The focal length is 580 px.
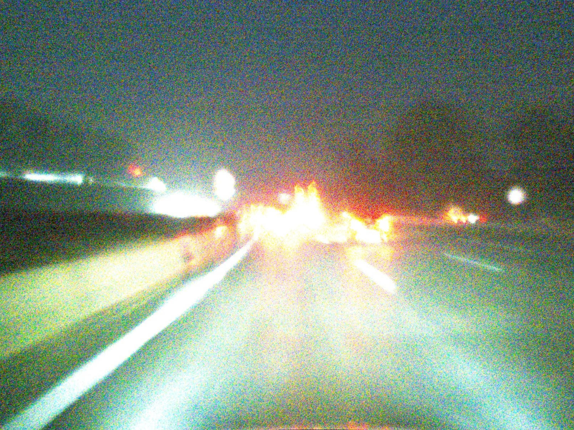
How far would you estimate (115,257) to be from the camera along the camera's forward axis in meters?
10.4

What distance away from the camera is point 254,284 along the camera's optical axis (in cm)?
1236

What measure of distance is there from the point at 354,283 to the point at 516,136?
87.6 feet

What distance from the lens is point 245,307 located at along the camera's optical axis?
9.45 m

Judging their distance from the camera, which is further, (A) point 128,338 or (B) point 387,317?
(B) point 387,317

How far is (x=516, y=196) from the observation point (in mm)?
34862

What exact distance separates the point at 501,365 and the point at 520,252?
3140cm

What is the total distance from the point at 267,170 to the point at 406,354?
101 feet

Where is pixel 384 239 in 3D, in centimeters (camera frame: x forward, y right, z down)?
(2522, 427, 105)

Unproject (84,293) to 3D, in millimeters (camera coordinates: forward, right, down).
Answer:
(8881, -3039, 1126)

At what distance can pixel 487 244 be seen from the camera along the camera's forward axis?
35.5 metres

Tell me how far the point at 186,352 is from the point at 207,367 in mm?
720

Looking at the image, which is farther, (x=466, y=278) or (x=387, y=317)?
(x=466, y=278)

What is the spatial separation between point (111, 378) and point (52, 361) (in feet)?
8.29

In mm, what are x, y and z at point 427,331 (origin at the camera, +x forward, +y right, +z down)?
(7513, 1844, 1459)

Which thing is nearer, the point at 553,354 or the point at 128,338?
the point at 553,354

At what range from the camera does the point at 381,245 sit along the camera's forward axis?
25.3 m

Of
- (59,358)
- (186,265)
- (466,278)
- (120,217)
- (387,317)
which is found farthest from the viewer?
(186,265)

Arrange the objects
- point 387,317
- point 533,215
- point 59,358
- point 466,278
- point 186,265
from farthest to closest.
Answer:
point 533,215, point 186,265, point 466,278, point 387,317, point 59,358

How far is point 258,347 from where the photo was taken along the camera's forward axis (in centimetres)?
672

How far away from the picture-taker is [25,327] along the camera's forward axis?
6.75 m

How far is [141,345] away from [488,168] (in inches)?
1263

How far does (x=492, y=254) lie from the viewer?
35.3 meters
